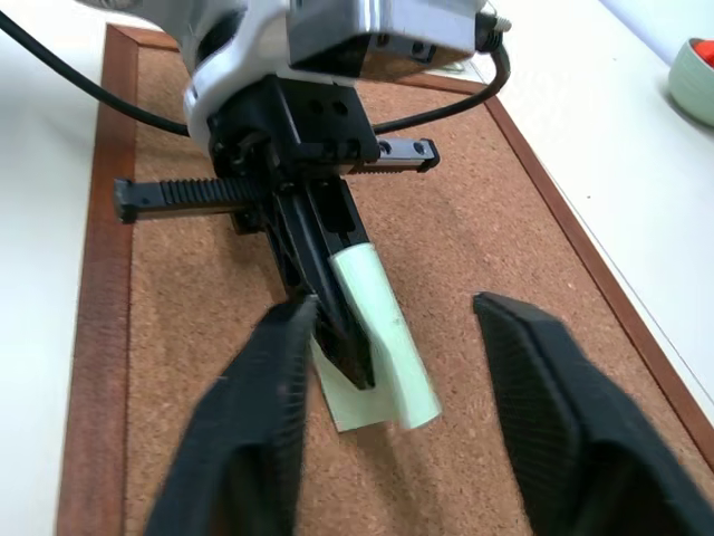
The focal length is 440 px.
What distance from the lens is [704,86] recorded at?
484mm

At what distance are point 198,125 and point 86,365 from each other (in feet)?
0.308

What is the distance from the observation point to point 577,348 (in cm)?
7.1

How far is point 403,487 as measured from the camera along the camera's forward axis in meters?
0.163

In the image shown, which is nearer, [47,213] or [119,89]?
[47,213]

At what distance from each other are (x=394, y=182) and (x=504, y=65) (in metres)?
0.103

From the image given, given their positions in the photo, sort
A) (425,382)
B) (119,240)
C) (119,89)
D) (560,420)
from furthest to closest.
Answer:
1. (119,89)
2. (119,240)
3. (425,382)
4. (560,420)

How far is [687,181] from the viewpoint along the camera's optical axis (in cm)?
41.7

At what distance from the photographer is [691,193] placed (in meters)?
0.403

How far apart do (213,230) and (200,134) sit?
5.4cm

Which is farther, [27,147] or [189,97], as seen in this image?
[27,147]

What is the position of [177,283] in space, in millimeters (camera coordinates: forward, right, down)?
(183, -73, 6)

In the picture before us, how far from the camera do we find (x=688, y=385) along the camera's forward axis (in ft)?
0.842

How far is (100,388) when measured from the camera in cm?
14.9

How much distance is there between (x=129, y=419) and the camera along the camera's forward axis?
0.487 ft

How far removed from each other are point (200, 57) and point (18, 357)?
0.124 metres

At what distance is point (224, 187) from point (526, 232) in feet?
0.655

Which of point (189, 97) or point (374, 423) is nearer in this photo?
point (189, 97)

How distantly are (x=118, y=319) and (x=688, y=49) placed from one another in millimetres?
633

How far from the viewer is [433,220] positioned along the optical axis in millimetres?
255

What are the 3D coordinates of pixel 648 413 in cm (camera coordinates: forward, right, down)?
(22.1, 15.2, 7.4)

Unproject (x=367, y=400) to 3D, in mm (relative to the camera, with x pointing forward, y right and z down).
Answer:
(157, 6, 47)

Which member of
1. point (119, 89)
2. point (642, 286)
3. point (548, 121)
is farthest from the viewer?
point (548, 121)
